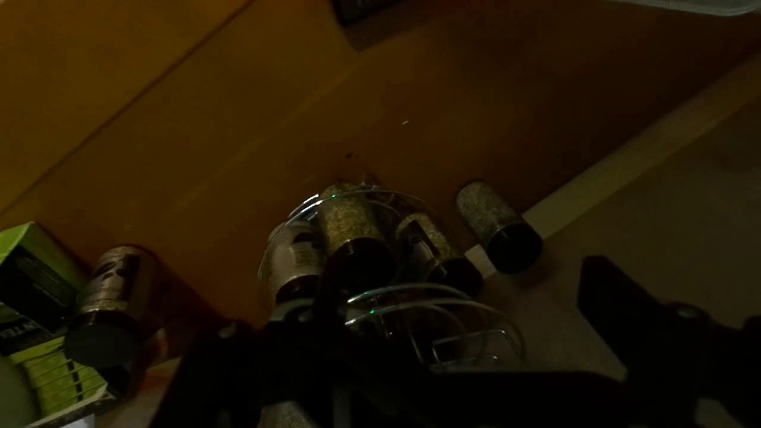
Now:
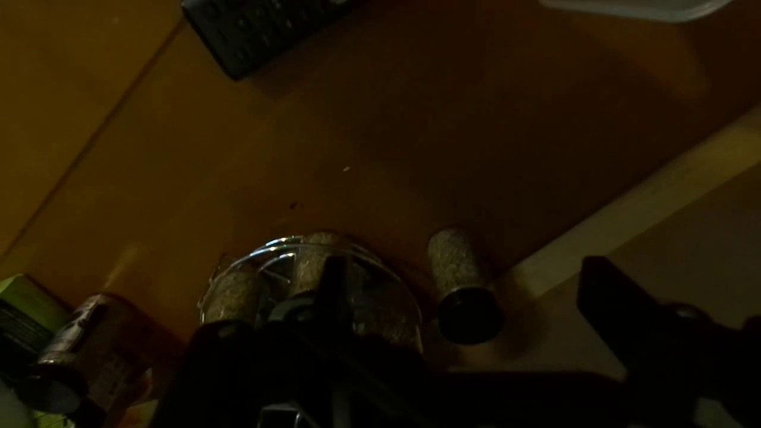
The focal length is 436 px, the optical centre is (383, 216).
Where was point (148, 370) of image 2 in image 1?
[160, 330]
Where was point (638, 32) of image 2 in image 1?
[636, 29]
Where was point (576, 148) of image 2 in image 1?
[579, 117]
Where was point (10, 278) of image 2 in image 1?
[23, 225]
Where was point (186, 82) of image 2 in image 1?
[279, 23]
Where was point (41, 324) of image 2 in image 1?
[61, 276]
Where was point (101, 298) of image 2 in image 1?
[126, 249]
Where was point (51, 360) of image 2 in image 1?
[103, 308]
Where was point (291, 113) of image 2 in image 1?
[368, 65]
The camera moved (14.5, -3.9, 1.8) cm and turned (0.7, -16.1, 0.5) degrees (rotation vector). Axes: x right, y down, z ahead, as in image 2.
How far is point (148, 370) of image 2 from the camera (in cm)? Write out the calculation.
In image 1: (160, 330)
Lens distortion: small
With the camera's turn undone = (160, 330) rotated by (-0.7, 16.1, -0.5) degrees = (299, 326)
Disparity in x = 299 - 148 = 151 px
Pixels from centre = 299 - 383 = -84 px
Depth = (focal length * move right - pixels from centre * move ahead) / disparity = (436 * 14.5 - (-84) * 1.8) / 151 = (6322 - (-151.2)) / 151 = 6473.2 / 151 = 42.9 cm
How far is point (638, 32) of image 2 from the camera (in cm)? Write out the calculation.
In image 1: (636, 29)
Lens distortion: small
With the camera's turn undone = (636, 29) rotated by (-0.7, 16.1, -0.5) degrees = (833, -13)
Disparity in x = 833 - 638 = 195 px
Pixels from centre = 833 - 383 = 450 px
Depth = (focal length * move right - pixels from centre * move ahead) / disparity = (436 * 14.5 - 450 * 1.8) / 195 = (6322 - 810) / 195 = 5512 / 195 = 28.3 cm
